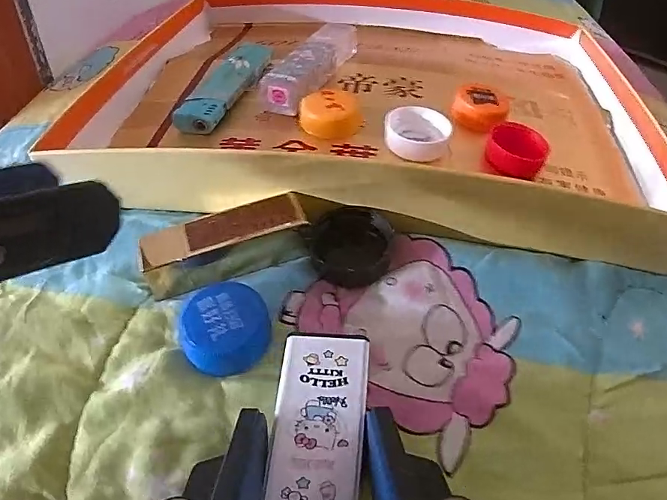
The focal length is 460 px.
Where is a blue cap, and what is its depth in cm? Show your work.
Position in the image: (223, 326)
Opposite edges: (177, 339), (272, 320)
Apparent size = √((272 − 177)² + (339 − 320)²) = 97 px
True size ≈ 3.1 cm
Depth = focal length × true size ÷ apparent size = 460 × 3.1 ÷ 97 = 14.7 cm
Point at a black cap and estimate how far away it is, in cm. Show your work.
Position in the image: (351, 248)
Opposite edges: (310, 261), (393, 231)
Apparent size = √((393 − 310)² + (261 − 231)²) = 88 px
True size ≈ 3.1 cm
Depth = focal length × true size ÷ apparent size = 460 × 3.1 ÷ 88 = 16.2 cm
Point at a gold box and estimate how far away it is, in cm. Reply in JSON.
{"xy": [226, 236], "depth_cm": 15.5}
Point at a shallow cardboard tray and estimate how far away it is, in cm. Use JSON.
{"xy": [608, 236], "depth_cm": 15.2}
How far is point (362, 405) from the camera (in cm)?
11.9
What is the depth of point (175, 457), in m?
0.125
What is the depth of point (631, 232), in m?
0.147
